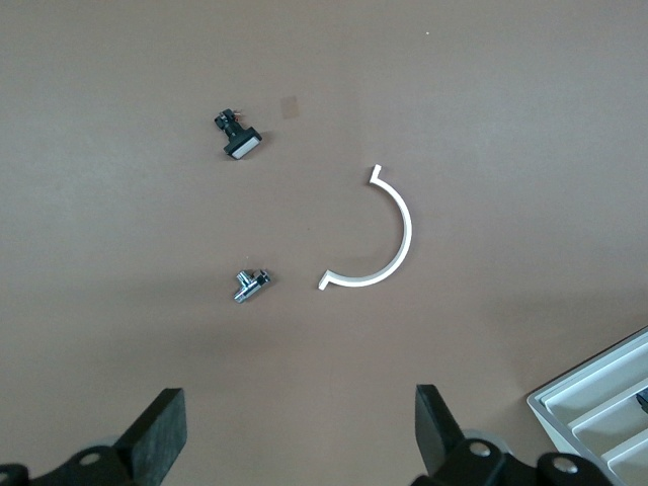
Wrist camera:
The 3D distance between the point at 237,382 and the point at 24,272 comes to 365 mm.
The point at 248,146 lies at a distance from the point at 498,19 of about 387 mm.
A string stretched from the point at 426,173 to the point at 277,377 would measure 381 mm.
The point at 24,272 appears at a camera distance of 594 mm.
